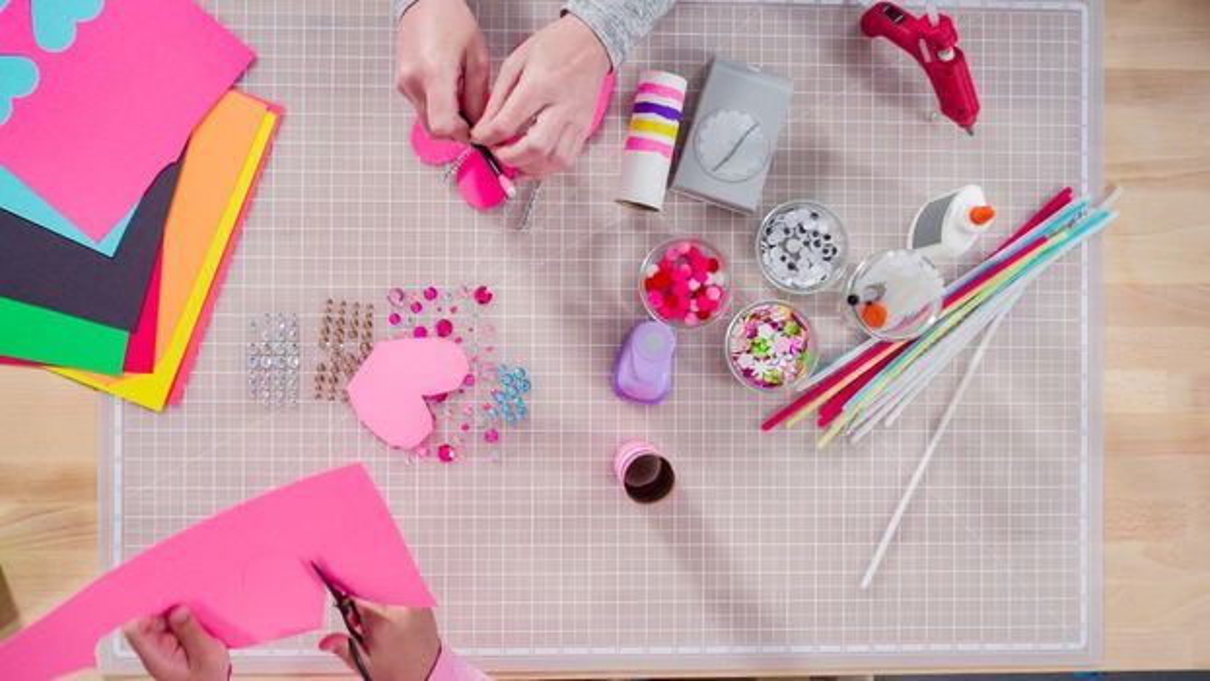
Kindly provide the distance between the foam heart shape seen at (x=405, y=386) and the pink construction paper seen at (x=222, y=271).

7.6 inches

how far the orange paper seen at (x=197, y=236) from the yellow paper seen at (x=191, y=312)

2.6 inches

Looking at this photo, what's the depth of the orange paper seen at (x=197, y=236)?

43.2 inches

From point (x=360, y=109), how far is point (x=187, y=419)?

12.5 inches

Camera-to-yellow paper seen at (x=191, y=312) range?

43.2 inches

